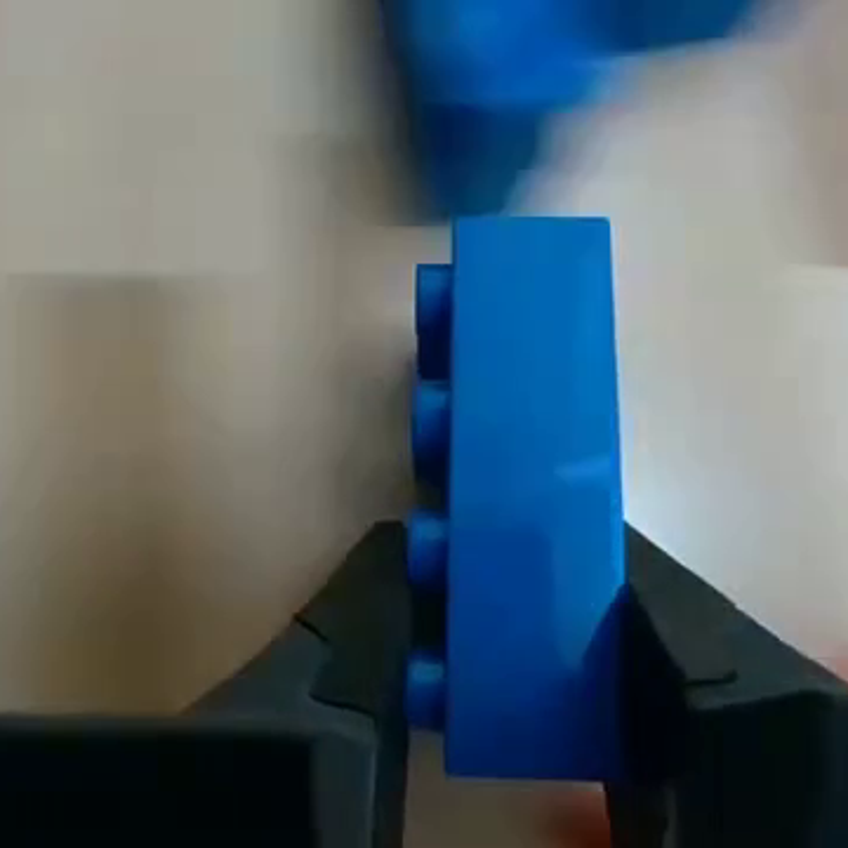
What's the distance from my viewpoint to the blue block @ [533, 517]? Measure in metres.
Maybe 0.086 metres.
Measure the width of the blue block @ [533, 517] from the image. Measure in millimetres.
Somewhere near 20 millimetres.
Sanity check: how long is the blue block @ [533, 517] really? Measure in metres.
Looks like 0.064 metres.
